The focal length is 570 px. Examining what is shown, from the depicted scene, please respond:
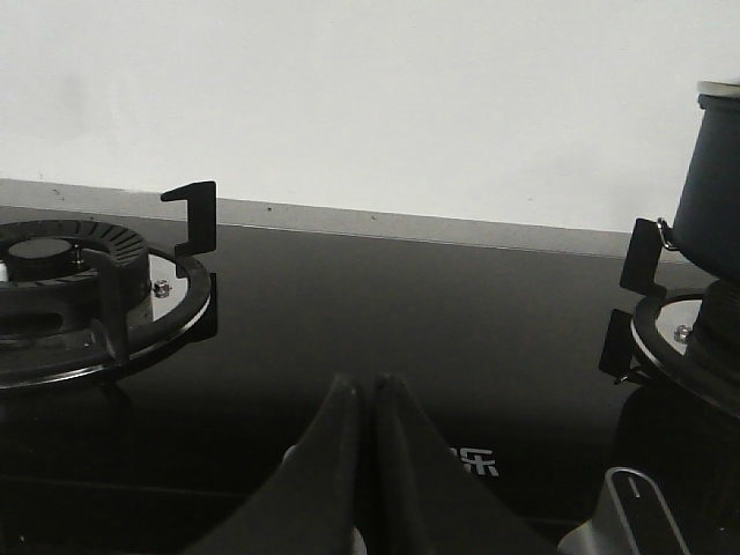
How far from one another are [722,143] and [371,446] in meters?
0.268

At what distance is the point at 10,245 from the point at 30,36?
0.960 ft

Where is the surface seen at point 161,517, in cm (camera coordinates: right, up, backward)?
(-7.4, -9.3, -20.3)

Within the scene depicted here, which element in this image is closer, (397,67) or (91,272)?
(91,272)

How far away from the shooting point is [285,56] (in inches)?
20.69

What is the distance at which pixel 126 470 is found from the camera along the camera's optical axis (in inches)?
8.75

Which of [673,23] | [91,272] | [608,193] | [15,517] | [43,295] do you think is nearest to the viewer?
[15,517]

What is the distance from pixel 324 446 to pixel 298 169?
49.9 cm

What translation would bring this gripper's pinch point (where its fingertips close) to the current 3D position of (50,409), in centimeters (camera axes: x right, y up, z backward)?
(-14.0, -3.5, -13.6)

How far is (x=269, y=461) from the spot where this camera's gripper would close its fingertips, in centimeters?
13.3

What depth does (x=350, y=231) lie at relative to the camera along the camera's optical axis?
51.6cm

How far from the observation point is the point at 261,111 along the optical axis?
0.545m

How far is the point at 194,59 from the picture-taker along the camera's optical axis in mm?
528

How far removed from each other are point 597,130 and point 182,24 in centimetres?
39.6

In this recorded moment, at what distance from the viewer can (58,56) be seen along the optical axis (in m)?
0.529

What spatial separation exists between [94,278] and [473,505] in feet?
0.888

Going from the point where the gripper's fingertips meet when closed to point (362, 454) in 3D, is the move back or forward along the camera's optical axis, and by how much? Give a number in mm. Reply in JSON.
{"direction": "back", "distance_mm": 20}

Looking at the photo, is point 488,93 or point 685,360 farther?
point 488,93

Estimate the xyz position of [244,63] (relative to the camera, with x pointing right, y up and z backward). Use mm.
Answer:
(-116, 177, -529)

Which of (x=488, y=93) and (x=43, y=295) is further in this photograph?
(x=488, y=93)

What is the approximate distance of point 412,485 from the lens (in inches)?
2.94

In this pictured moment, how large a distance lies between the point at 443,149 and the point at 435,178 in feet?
0.097

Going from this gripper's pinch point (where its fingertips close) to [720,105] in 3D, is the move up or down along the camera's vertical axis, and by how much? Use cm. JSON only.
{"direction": "up", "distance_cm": 10.7}

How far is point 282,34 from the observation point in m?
0.519

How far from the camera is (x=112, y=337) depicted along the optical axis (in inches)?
10.45

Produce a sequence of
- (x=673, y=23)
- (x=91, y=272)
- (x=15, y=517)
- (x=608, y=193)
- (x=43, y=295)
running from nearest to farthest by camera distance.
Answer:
1. (x=15, y=517)
2. (x=43, y=295)
3. (x=91, y=272)
4. (x=673, y=23)
5. (x=608, y=193)

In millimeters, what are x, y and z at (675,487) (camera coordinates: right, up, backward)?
(126, -96, -237)
